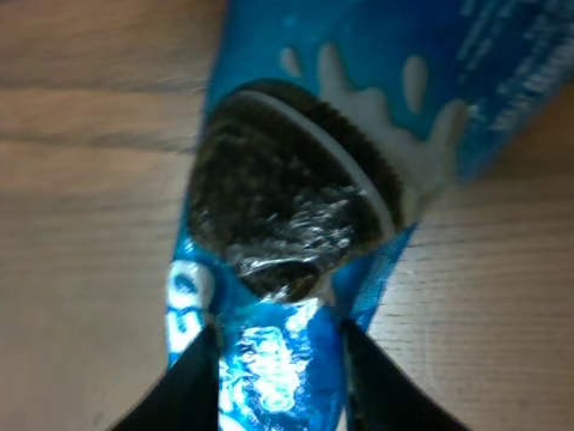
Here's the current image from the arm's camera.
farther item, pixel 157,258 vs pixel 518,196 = pixel 157,258
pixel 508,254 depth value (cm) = 10.4
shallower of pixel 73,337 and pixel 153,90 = pixel 153,90
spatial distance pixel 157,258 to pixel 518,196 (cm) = 9.8
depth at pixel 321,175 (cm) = 7.1
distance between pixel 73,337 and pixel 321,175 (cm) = 12.1
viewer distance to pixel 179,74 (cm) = 8.6
